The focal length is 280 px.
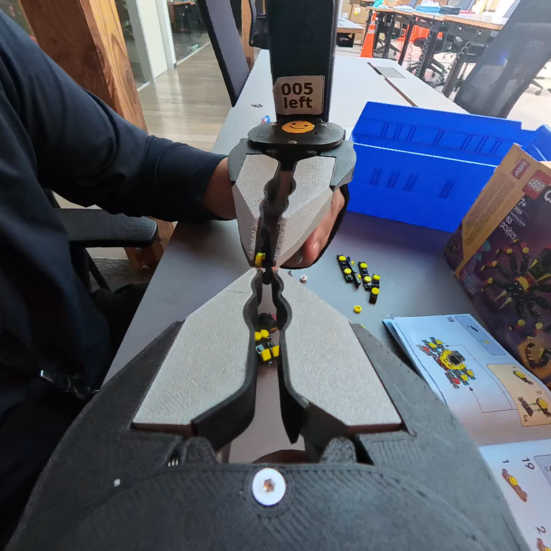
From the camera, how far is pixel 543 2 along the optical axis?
1184 millimetres

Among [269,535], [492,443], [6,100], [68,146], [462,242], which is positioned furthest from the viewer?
[462,242]

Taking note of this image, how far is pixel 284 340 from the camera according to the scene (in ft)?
0.294

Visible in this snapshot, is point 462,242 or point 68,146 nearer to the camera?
point 68,146

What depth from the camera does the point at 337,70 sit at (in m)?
1.373

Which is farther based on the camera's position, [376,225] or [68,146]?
[376,225]

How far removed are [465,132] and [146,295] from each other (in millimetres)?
576

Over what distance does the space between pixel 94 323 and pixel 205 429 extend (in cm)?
35.3

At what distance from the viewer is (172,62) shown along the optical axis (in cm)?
459.3

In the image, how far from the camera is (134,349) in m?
0.255

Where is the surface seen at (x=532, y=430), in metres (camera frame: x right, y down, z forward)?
(0.206, 0.126, 0.219)

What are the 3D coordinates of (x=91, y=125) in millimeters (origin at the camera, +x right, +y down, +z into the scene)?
(-200, -160, 308)

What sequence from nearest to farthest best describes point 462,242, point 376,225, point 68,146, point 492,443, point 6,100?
point 492,443 < point 6,100 < point 68,146 < point 462,242 < point 376,225

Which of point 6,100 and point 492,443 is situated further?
point 6,100

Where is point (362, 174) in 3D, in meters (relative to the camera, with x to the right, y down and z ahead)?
(0.120, -0.137, 0.404)

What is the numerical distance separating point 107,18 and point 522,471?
124.0 cm

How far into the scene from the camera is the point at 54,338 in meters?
0.271

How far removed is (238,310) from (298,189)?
99 millimetres

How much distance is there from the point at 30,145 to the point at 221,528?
0.349m

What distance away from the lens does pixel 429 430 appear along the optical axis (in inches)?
2.43

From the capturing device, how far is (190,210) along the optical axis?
37.4 cm

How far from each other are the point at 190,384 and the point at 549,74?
21.080ft

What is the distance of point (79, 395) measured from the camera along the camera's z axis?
0.921ft
